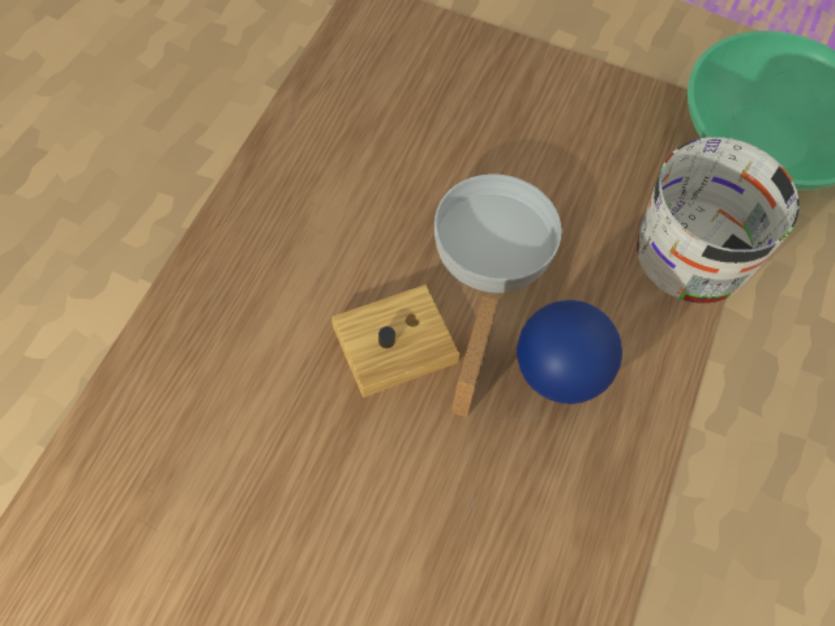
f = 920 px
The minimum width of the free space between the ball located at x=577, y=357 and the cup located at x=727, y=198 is 6.7cm.
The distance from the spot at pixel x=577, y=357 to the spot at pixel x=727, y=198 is 20.4cm.
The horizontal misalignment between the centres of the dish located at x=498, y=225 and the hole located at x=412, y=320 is 9.4cm.
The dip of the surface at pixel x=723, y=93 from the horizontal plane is 33°.
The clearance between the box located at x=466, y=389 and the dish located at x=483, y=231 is 2.9cm.
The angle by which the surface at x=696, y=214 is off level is 0°.
